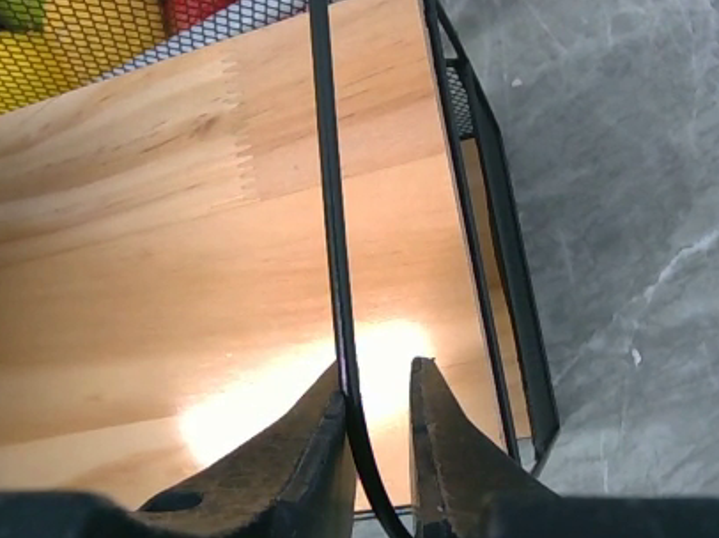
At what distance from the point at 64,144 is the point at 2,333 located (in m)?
0.068

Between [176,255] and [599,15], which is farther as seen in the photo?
[599,15]

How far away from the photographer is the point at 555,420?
327 mm

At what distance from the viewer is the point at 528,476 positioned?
8.1cm

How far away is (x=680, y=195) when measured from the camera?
0.330 m

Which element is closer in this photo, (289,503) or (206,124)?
(289,503)

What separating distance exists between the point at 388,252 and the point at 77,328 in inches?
4.31

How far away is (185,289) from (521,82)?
22.3 cm

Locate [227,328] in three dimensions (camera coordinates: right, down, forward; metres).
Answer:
(-0.040, 0.018, 0.215)

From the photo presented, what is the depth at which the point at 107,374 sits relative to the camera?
0.228 meters

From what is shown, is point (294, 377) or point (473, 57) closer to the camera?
point (294, 377)

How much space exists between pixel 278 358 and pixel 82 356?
7.1cm

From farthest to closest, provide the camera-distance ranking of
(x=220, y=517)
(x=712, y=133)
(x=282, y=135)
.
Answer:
1. (x=712, y=133)
2. (x=282, y=135)
3. (x=220, y=517)

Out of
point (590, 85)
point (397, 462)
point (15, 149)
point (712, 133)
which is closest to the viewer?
point (397, 462)

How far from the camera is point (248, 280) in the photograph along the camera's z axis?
21.4 centimetres

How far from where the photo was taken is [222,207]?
0.219 meters

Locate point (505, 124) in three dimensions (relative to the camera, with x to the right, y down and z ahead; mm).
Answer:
(77, -75, 362)

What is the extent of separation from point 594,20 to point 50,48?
10.77 inches

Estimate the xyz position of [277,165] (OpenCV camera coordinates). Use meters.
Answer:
(-0.025, -0.031, 0.214)

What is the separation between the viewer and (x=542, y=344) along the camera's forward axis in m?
0.342

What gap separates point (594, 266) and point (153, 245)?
21.6 centimetres

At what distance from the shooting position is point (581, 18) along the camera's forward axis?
354mm

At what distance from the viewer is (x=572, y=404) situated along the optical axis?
33.9cm
